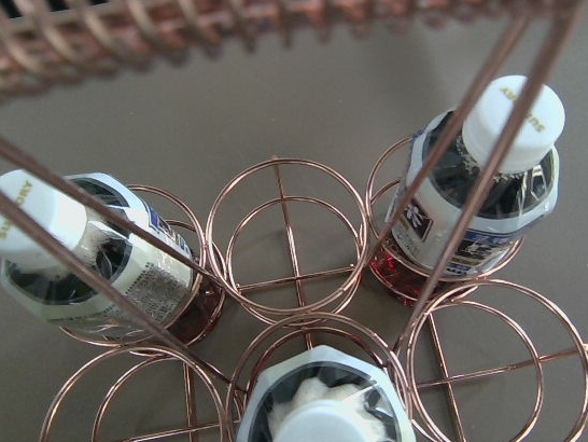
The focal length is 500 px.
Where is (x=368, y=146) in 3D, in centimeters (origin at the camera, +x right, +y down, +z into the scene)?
(6.1, -6.1, 40.8)

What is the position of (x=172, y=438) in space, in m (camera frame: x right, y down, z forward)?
(-0.081, 0.145, 0.339)

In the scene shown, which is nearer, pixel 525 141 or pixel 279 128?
pixel 525 141

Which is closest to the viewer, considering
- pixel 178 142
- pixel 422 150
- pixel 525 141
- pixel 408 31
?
pixel 525 141

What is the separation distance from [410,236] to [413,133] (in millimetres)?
188

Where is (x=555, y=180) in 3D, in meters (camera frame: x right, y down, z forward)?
(0.105, -0.016, 0.198)

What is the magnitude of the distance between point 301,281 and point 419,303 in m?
0.197

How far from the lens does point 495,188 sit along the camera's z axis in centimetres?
19.0

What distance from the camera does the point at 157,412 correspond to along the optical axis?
345 millimetres

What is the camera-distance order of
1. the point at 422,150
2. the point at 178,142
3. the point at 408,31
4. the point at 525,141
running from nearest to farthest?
the point at 525,141 < the point at 422,150 < the point at 178,142 < the point at 408,31

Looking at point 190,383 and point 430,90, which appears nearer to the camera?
point 190,383

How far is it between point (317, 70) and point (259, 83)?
0.052 meters

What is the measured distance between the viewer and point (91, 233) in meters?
0.182

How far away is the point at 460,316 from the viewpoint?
1.171ft

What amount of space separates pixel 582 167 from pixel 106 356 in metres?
0.368

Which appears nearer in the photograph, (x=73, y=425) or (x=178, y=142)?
(x=73, y=425)

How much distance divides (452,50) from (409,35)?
40mm

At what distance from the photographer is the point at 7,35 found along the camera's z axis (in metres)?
0.060

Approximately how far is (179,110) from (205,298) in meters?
0.191

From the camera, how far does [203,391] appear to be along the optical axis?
1.141 ft

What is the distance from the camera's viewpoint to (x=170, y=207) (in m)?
0.397

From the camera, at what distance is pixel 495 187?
190 mm

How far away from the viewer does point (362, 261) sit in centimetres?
25.7
